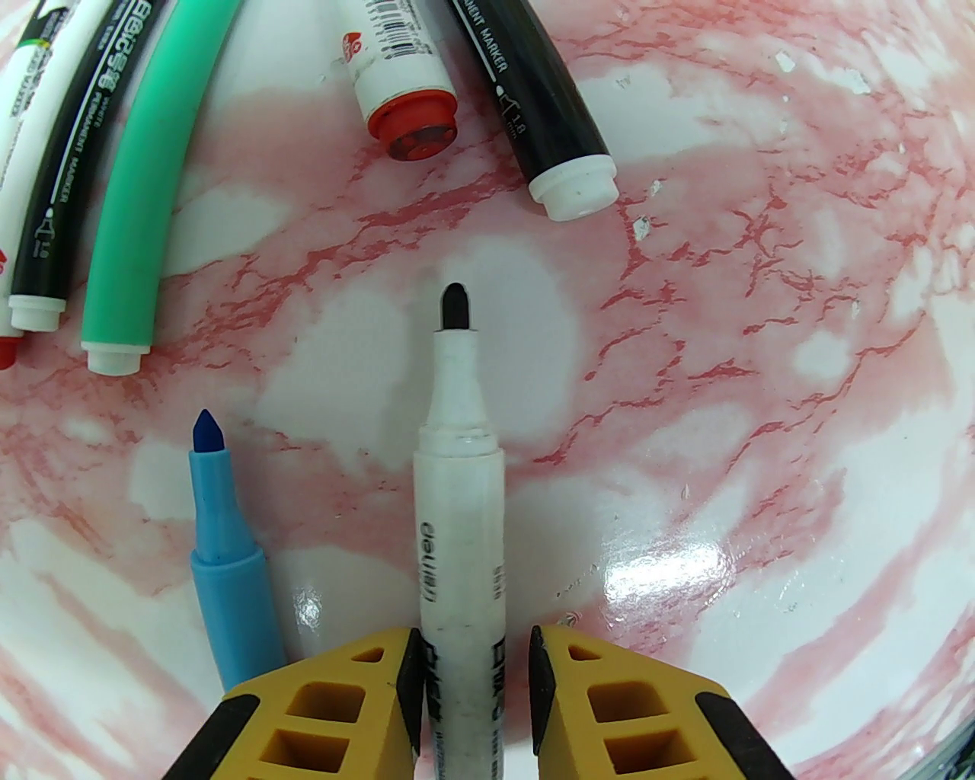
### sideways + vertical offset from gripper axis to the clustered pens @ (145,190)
5.5 cm left, then 8.2 cm up.

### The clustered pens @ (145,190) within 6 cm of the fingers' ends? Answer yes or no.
No.

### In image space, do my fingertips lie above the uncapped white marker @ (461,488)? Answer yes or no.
No.

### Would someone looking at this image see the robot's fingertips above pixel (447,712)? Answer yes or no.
Yes.

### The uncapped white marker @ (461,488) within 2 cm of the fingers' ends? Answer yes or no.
No.

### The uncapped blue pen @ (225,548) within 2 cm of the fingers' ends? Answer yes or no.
No.

